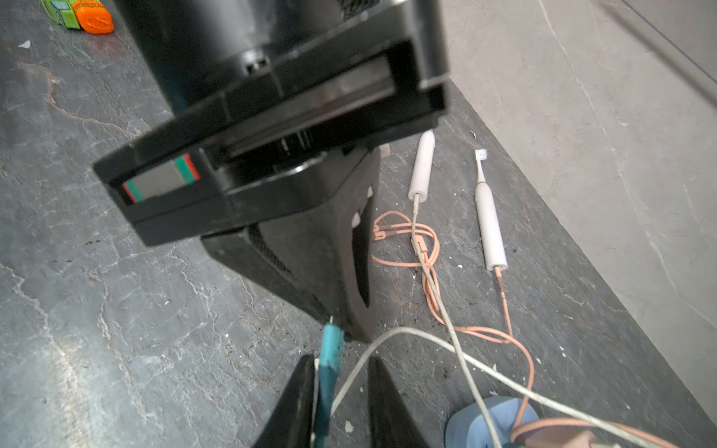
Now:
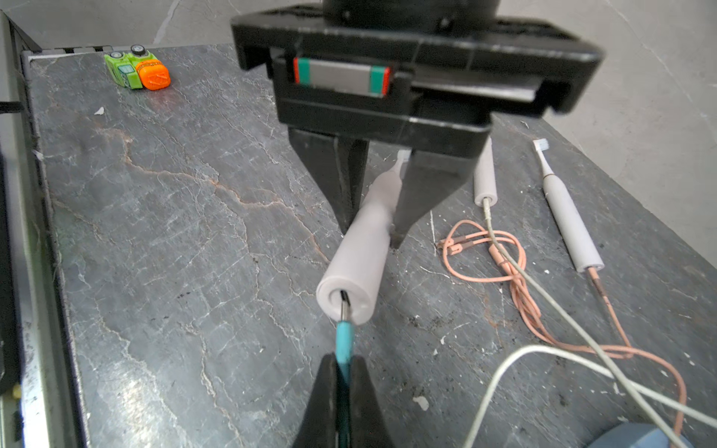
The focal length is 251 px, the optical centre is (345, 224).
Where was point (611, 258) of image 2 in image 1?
[519, 262]
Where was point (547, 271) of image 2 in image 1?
[460, 266]
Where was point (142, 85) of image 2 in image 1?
[80, 26]
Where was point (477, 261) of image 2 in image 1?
[398, 249]
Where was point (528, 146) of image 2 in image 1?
[471, 154]
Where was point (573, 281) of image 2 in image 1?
[481, 277]
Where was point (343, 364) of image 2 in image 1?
on the gripper
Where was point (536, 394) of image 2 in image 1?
[423, 366]
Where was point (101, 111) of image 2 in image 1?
[27, 45]
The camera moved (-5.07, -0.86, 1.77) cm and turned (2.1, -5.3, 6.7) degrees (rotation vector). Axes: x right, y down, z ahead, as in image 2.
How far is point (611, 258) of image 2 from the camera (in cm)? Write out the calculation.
In image 1: (519, 262)
Lens distortion: small
Without the rotation = (519, 262) rotated by (-2.1, 5.3, -6.7) degrees = (561, 251)
Shift in x = 561 - 611 = -50 px
Pixels from centre = 561 - 345 = 216 px
Depth = (focal length · move right - pixels from centre · move ahead) / shift = (251 · (-5.07) - 216 · 1.77) / (-50) = (-1272.57 - 382.32) / (-50) = -1654.89 / (-50) = 33.1 cm
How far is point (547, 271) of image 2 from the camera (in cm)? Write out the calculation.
In image 1: (460, 266)
Lens distortion: small
Without the rotation = (460, 266) rotated by (-2.1, 5.3, -6.7) degrees = (495, 262)
Shift in x = 495 - 547 = -52 px
Pixels from centre = 495 - 345 = 150 px
Depth = (focal length · move right - pixels from centre · move ahead) / shift = (251 · (-5.07) - 150 · 1.77) / (-52) = (-1272.57 - 265.5) / (-52) = -1538.07 / (-52) = 29.6 cm
